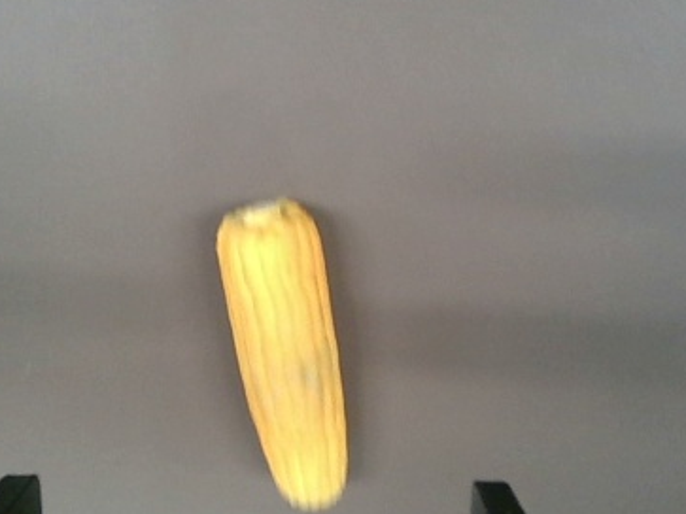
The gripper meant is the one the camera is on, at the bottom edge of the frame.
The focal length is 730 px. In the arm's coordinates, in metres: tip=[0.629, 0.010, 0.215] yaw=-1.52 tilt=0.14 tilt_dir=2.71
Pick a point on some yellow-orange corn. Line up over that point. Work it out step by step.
Yellow-orange corn: pixel (271, 248)
Going straight down, the gripper lands at: (307, 272)
Gap right in the picture ~ -0.016 m
Gap up in the picture ~ 0.013 m
Picture right, in the arm's axes = (cos(yaw), sin(yaw)) = (cos(-1.52), sin(-1.52)) = (0.051, -0.999)
Picture up, in the arm's axes = (-sin(yaw), cos(yaw)) = (0.999, 0.051)
Move = gap right * picture right + gap up * picture up = -0.016 * (0.051, -0.999) + 0.013 * (0.999, 0.051) = (0.012, 0.017) m
Target = tip + move = (0.629, 0.010) + (0.012, 0.017) = (0.641, 0.027) m
Length of the move = sqrt(0.012**2 + 0.017**2) = 0.021 m
Lined up already (within 0.02 m)? 0.021 >= 0.02, so no
